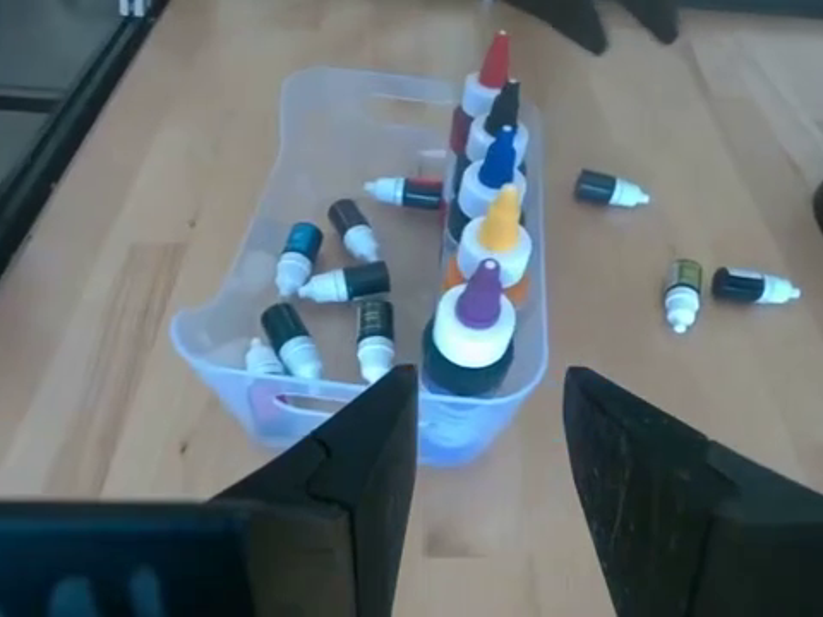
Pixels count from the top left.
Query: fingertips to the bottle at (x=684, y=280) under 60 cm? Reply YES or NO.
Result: YES
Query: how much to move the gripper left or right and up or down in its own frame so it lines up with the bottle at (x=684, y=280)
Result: right 13.1 cm, then down 4.1 cm
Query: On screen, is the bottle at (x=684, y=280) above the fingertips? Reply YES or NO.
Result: YES
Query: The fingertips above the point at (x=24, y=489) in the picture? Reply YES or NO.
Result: YES
